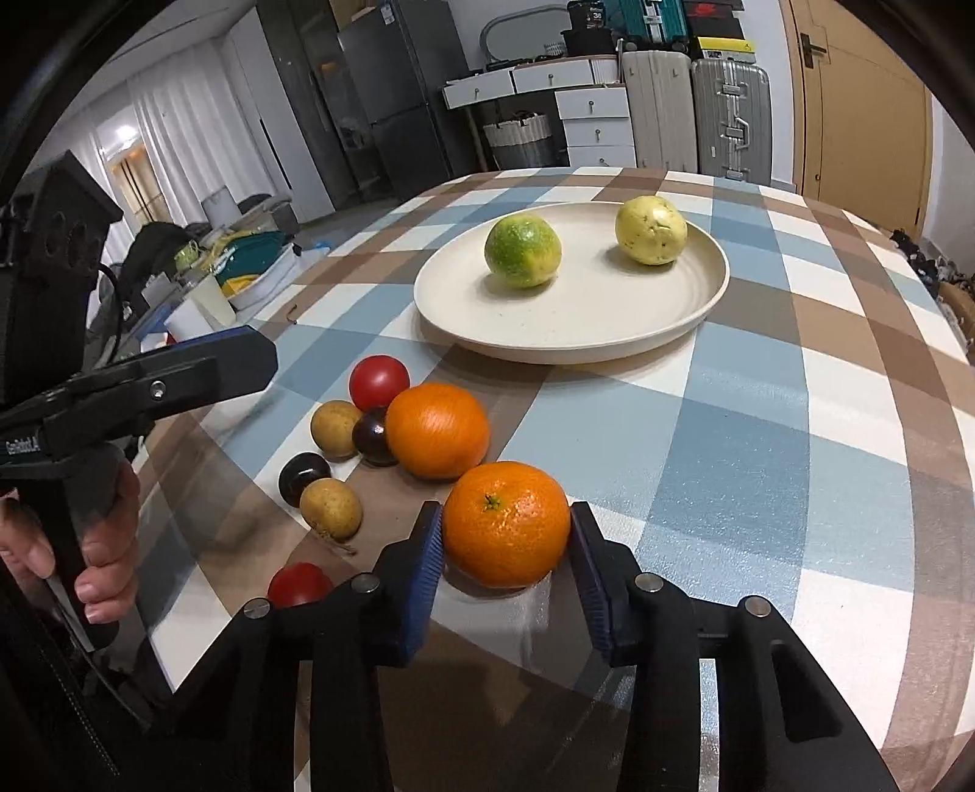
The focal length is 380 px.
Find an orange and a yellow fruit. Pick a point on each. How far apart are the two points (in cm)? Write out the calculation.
Orange: pixel (506, 512), depth ≈ 10.4 cm
Yellow fruit: pixel (333, 421), depth ≈ 16.1 cm
Difference in the image plane ≈ 8.4 cm
Depth difference = 16.1 - 10.4 = 5.7 cm
Distance = sqrt(difference in the image plane^2 + depth difference^2) = sqrt(8.4^2 + 5.7^2) = 10.2 cm
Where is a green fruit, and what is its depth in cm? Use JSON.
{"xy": [523, 248], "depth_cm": 20.1}
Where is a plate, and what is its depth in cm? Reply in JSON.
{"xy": [607, 306], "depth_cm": 20.6}
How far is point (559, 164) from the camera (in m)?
1.687
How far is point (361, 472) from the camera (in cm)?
16.9
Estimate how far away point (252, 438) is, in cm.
20.7
